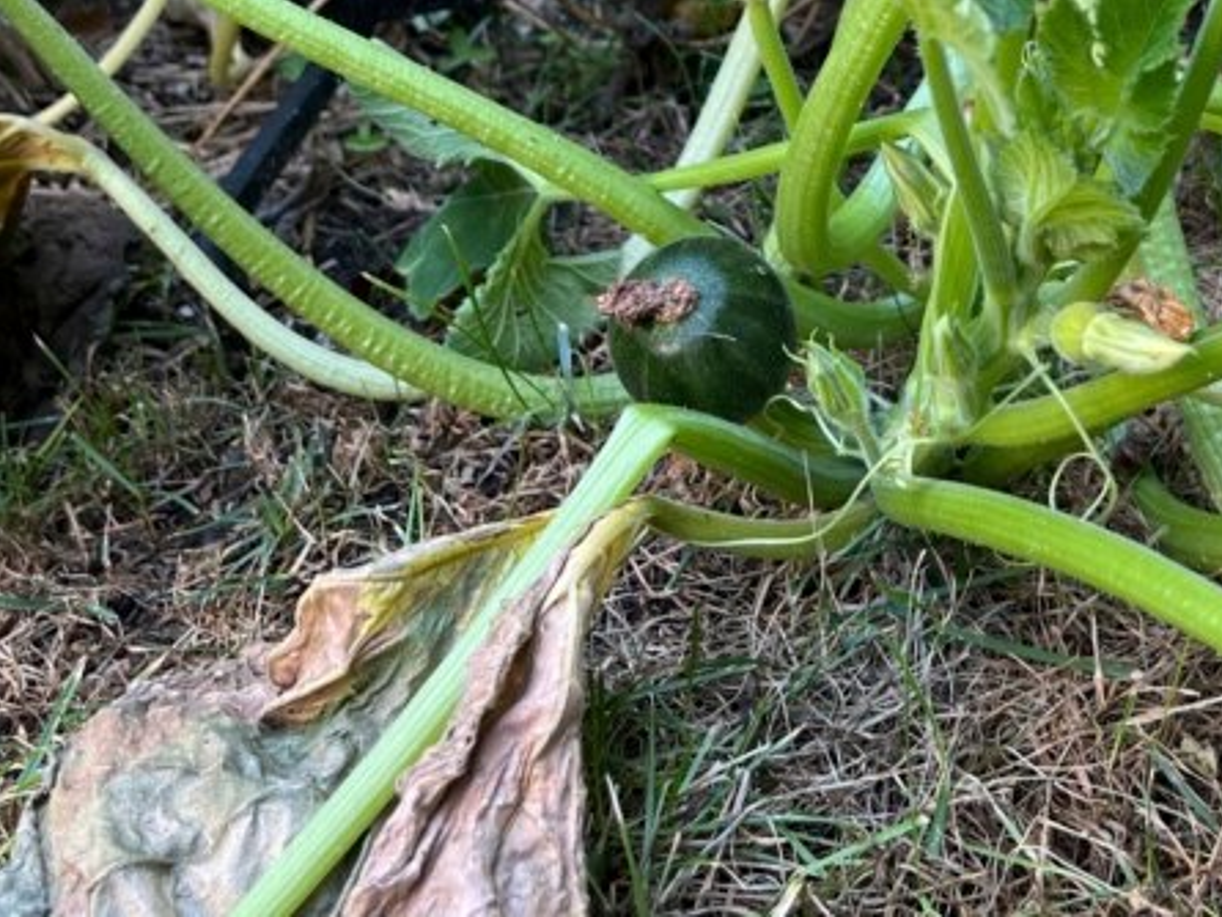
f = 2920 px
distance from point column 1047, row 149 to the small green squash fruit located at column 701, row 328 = 13.9 centimetres.
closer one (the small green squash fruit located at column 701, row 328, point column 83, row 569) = The small green squash fruit located at column 701, row 328.
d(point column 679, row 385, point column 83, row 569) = 27.0 centimetres.
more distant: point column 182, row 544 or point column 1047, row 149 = Point column 182, row 544.
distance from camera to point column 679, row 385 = 90.9 centimetres.
